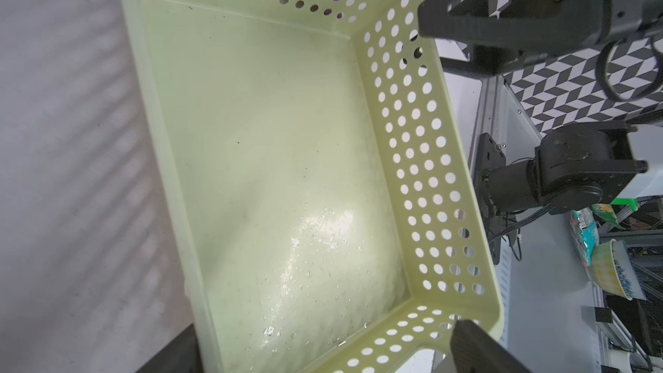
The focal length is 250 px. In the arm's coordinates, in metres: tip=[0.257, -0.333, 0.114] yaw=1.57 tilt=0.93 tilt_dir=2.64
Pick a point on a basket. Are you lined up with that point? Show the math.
Basket: at (336, 263)
Where the gripper would land, going straight down: (241, 301)
Error right in the picture ≈ 0.077 m
Error up in the picture ≈ 0.023 m
Picture right, in the arm's axes = (cos(yaw), sin(yaw)) = (cos(1.57), sin(1.57)) = (0.001, 1.000)
Picture up, in the arm's axes = (-sin(yaw), cos(yaw)) = (-1.000, 0.001)
Move = error right × picture right + error up × picture up = 0.077 × (0.001, 1.000) + 0.023 × (-1.000, 0.001) = (-0.023, 0.077) m
Goal = tip + move = (0.257, -0.333) + (-0.023, 0.077) = (0.234, -0.256) m
Distance to move = √((-0.023)² + 0.077²) = 0.080 m
Lined up (within 0.02 m)? 0.080 ≥ 0.02, so no
